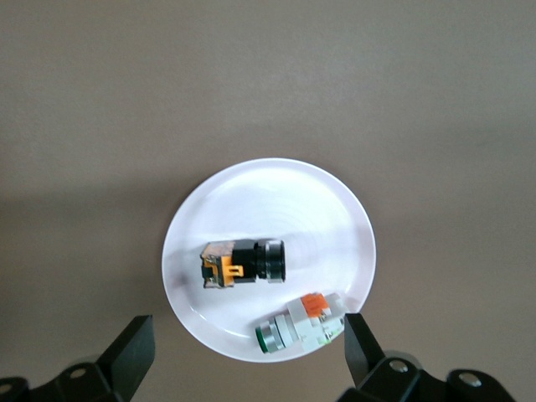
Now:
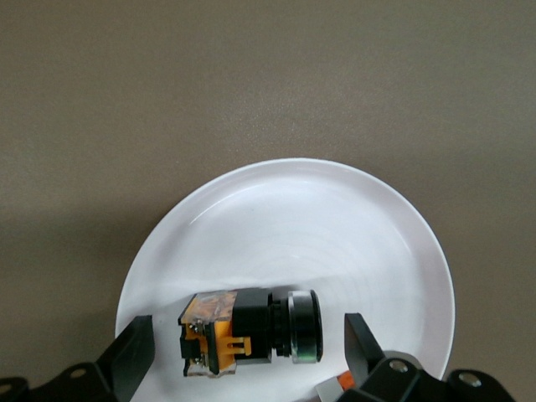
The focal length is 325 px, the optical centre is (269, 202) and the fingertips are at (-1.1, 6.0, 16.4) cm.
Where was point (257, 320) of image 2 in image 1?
[247, 256]
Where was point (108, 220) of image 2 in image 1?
[153, 195]
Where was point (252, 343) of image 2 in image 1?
[243, 269]
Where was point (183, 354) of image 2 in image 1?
[203, 275]
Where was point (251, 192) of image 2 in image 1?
[245, 178]
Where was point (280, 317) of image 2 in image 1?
[261, 255]
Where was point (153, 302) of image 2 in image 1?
[183, 247]
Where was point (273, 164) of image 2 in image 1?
[259, 162]
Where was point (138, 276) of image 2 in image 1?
[174, 231]
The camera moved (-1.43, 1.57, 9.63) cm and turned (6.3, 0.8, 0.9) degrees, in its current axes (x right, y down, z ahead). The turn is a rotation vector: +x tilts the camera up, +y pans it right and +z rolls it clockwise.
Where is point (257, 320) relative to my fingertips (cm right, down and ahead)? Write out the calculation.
Same point in image 1: (247, 256)
Lens distortion: small
Corrected for the turn = (247, 256) rotated by (-6.3, -0.8, -0.9) degrees = (243, 294)
Shift in y = 294 - 320 = -26 px
Pixels from centre = 294 - 202 = 92 px
Depth = (focal length * move down - pixels from centre * move ahead) / shift = (325 * 1.57 - 92 * 9.63) / (-26) = (510.25 - 885.96) / (-26) = -375.71 / (-26) = 14.5 cm
Right of the camera = (x - centre x) * depth / focal length = (257 - 269) * 14.5 / 325 = -0.5 cm
Down from the camera = (y - centre y) * depth / focal length = (320 - 202) * 14.5 / 325 = 5.3 cm
From the fingertips = (right, down, depth) - fingertips = (-0.5, 5.3, 14.5) - (-1.1, 6.0, 16.4) = (0.6, -0.7, -1.9) cm
Between the fingers? yes
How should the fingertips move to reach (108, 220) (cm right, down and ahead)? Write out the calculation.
Same point in image 1: (153, 195)
Lens distortion: small
Corrected for the turn = (153, 195) rotated by (-6.3, -0.8, -0.9) degrees = (148, 233)
Shift in x = 148 - 108 = 40 px
Pixels from centre = 148 - 269 = -121 px
Depth = (focal length * move right - pixels from centre * move ahead) / shift = (325 * (-1.43) - (-121) * 9.63) / 40 = (-464.75 - (-1165.23)) / 40 = 700.48 / 40 = 17.5 cm
Right of the camera = (x - centre x) * depth / focal length = (108 - 269) * 17.5 / 325 = -8.7 cm
Down from the camera = (y - centre y) * depth / focal length = (220 - 202) * 17.5 / 325 = 1.0 cm
From the fingertips = (right, down, depth) - fingertips = (-8.7, 1.0, 17.5) - (-1.1, 6.0, 16.4) = (-7.6, -5.0, 1.1) cm
Between the fingers? no
